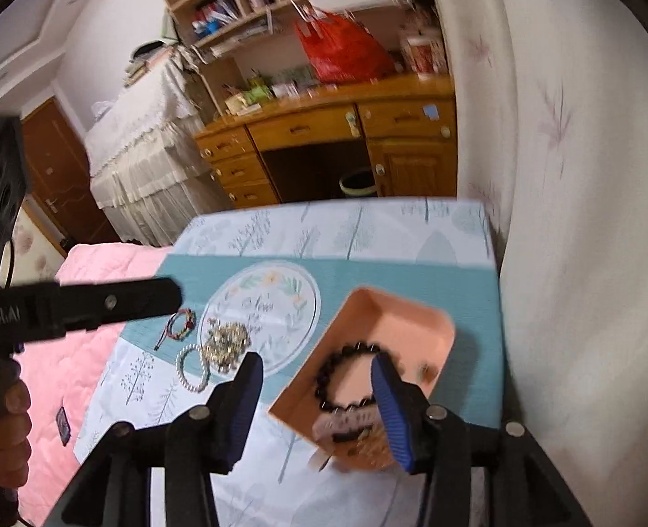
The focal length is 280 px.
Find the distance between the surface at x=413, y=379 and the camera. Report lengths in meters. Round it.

Looks like 0.27 m.

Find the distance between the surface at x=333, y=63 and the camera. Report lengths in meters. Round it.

Looks like 0.88 m.

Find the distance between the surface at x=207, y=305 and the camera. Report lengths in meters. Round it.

Looks like 0.44 m.

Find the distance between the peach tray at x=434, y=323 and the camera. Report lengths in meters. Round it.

Looks like 0.29 m.

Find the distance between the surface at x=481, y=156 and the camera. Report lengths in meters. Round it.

Looks like 0.52 m.

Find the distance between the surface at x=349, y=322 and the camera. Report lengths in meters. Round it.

Looks like 0.32 m.

